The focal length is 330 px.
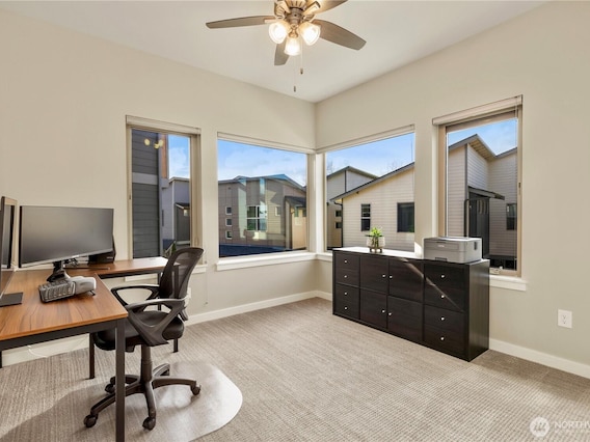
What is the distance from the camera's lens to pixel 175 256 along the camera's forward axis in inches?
93.3

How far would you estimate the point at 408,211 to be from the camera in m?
3.82

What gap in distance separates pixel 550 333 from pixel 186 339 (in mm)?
3221

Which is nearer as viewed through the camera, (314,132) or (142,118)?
(142,118)

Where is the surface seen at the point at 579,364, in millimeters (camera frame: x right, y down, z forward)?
(2185, 1108, 2525)

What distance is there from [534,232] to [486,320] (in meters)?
0.88

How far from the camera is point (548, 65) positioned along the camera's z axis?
2653mm

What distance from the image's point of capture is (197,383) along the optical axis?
7.81ft

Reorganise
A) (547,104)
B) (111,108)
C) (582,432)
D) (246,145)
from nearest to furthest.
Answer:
(582,432) → (547,104) → (111,108) → (246,145)

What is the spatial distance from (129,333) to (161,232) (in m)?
1.89

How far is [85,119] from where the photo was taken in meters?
3.04

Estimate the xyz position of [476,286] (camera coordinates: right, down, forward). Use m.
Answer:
(1.57, 0.57, 2.84)

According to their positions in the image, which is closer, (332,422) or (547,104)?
(332,422)

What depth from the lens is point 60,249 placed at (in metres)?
2.30

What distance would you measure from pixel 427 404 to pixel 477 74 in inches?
113

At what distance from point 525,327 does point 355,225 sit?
2.24 metres

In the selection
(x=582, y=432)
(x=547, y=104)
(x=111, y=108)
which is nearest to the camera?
(x=582, y=432)

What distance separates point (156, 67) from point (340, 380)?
3483 millimetres

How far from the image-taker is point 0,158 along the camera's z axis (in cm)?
266

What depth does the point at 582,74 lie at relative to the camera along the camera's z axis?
2.50 m

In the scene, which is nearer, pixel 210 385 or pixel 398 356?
pixel 210 385

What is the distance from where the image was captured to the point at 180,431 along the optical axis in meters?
1.87

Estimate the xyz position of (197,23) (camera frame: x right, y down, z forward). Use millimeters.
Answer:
(-854, -1737, 2858)
